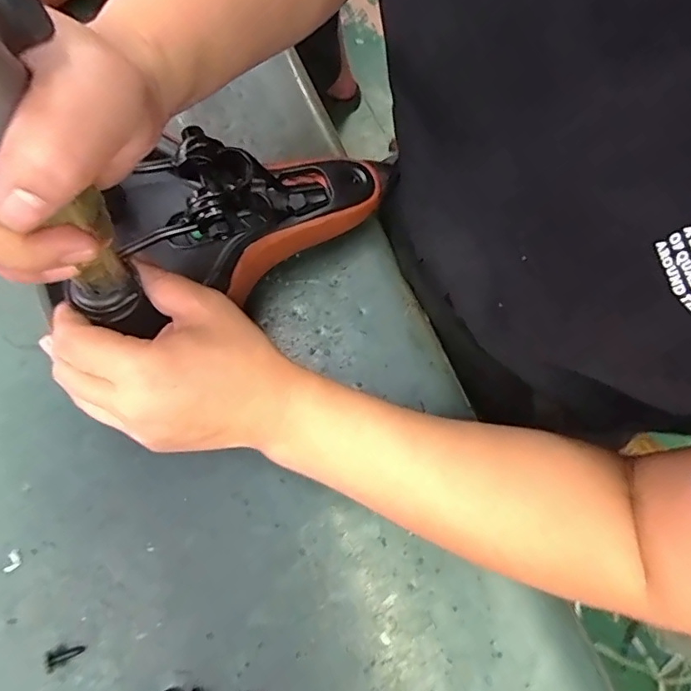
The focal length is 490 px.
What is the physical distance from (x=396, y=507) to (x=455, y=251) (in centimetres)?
15.2

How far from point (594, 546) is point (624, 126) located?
0.616 feet

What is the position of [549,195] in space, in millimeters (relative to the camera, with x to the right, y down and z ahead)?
(85, -63, 202)

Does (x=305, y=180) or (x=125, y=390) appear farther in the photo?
(x=305, y=180)

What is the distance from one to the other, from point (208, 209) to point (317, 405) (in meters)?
0.13

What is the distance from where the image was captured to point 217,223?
0.29 metres

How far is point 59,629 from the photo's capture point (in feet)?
1.03

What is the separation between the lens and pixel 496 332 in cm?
28.5

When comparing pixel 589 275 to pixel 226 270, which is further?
pixel 226 270

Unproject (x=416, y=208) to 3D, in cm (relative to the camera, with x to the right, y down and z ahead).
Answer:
(4.6, -8.8, 31.1)

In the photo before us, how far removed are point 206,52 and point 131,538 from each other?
0.988ft

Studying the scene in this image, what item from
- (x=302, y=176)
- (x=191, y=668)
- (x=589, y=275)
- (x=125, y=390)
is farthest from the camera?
(x=302, y=176)

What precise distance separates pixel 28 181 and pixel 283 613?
285 mm

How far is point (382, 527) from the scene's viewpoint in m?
0.33

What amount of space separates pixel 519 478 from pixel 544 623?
0.14m

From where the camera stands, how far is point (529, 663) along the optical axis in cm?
31.1

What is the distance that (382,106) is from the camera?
1.39 metres

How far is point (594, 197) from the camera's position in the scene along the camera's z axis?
0.592 ft

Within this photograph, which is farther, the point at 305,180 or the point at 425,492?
the point at 305,180

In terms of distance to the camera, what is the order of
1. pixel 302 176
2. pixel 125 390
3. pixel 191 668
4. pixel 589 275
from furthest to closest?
pixel 302 176 → pixel 191 668 → pixel 125 390 → pixel 589 275

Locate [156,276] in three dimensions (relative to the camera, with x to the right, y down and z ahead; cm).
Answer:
(-11.3, -4.1, 29.2)

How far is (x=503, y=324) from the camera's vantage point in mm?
273

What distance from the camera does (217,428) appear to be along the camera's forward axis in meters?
0.28
